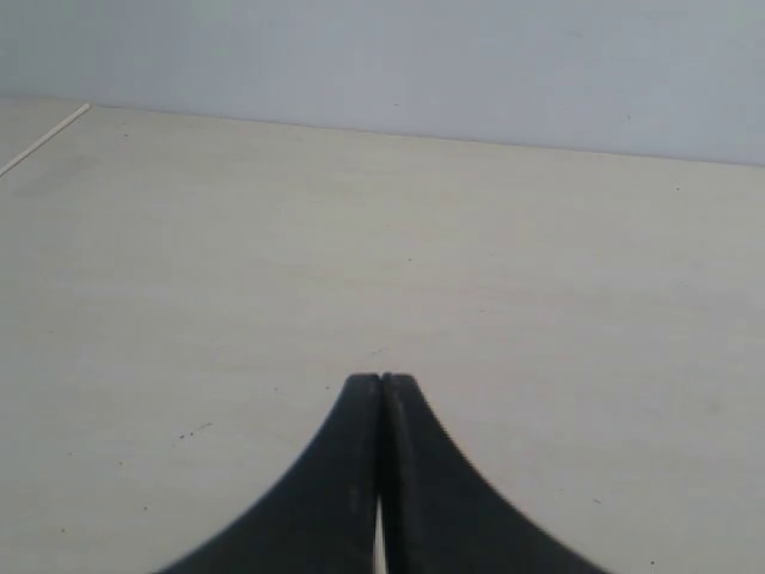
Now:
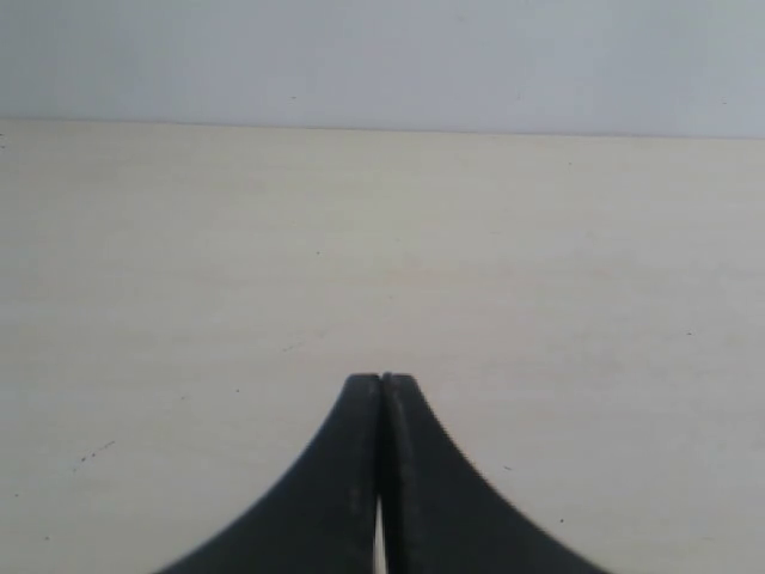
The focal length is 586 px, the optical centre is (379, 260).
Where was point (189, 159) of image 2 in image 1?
[290, 158]
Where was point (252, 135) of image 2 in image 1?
[351, 139]
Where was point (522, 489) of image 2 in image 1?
[612, 524]
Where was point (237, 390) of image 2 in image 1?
[326, 386]
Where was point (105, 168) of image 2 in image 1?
[214, 161]
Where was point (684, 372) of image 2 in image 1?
out of view
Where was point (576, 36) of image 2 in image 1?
[694, 56]
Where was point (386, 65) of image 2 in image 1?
[490, 76]
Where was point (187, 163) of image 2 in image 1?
[288, 162]
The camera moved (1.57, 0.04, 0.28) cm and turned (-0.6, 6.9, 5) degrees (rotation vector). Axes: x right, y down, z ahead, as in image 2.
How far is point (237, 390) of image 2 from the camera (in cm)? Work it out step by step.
Same point in image 1: (326, 386)
Lens distortion: small
With the camera's turn undone = (326, 386) rotated by (0.6, -6.9, -5) degrees = (265, 389)
Parallax in x = 265 - 237 = 28 px
Pixels from centre = 265 - 379 = -114 px
Depth = (focal length * move right - pixels from centre * move ahead) / parallax = (586 * 1.57 - (-114) * 0.28) / 28 = (920.02 - (-31.92)) / 28 = 951.94 / 28 = 34.0 cm
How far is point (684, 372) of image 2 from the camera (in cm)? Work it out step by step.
Same point in image 1: out of view, so can't triangulate
Estimated depth ≈ 38.0 cm
